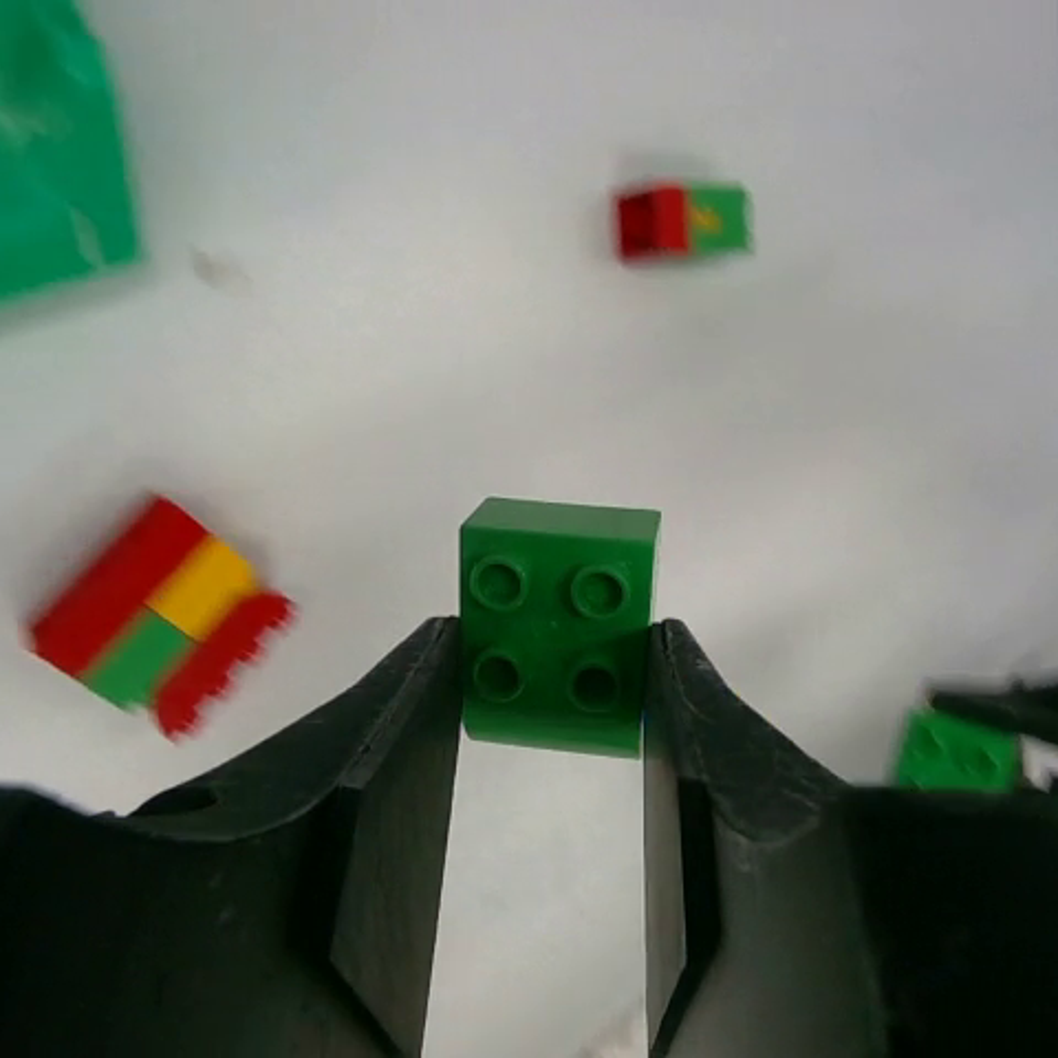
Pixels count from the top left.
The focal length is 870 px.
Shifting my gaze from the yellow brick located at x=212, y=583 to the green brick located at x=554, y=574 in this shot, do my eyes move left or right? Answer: right
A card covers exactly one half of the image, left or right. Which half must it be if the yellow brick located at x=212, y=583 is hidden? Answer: left
